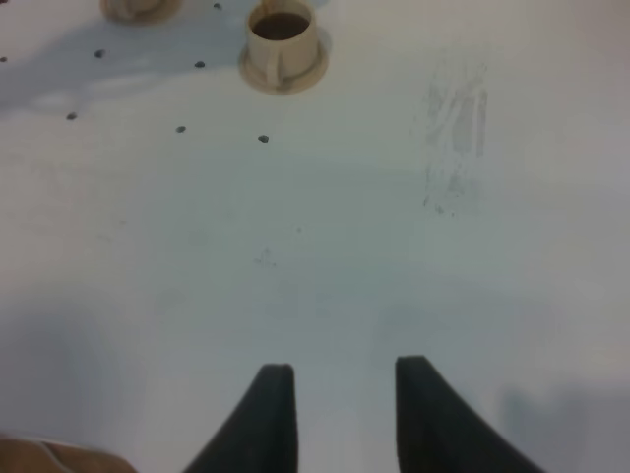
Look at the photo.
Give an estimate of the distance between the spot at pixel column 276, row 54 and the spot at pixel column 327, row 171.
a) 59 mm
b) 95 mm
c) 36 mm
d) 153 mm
b

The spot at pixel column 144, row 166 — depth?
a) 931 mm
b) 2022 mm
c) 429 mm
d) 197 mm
c

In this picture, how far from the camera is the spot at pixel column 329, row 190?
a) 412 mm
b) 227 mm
a

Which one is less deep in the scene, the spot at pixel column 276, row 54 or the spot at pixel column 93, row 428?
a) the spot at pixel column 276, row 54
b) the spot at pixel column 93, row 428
b

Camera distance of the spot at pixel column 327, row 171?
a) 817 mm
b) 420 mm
b

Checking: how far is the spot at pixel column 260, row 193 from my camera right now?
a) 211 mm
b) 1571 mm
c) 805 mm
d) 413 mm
d

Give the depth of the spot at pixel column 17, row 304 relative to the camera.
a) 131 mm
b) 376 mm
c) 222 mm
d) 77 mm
b

